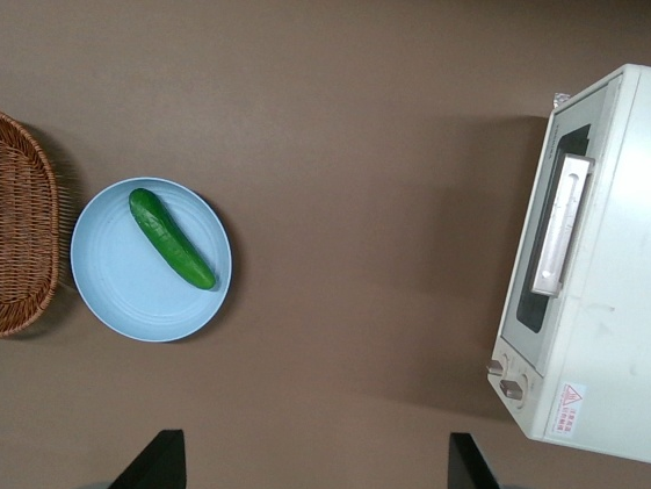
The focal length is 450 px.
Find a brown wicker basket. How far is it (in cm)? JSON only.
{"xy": [16, 185], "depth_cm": 62.6}
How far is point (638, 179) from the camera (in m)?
0.398
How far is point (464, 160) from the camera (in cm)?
60.2
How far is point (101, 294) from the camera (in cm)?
63.2
